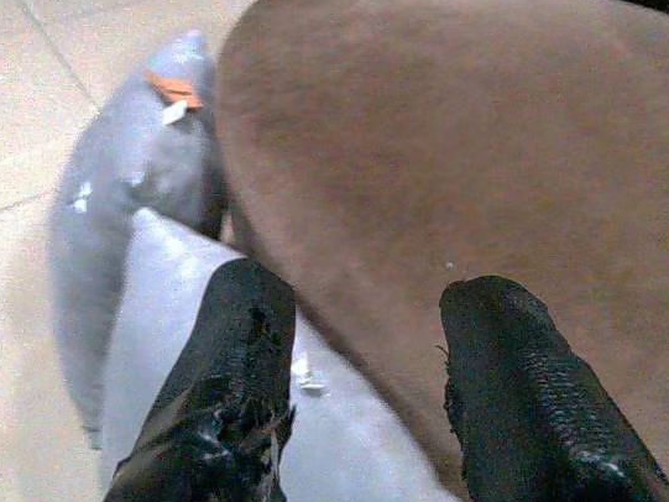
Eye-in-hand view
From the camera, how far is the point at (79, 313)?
18.4 in

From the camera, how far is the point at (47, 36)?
44.4 in

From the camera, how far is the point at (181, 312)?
11.7 in

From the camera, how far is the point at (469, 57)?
15.0 in

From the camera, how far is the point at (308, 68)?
15.2 in

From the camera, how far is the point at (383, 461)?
8.8 in

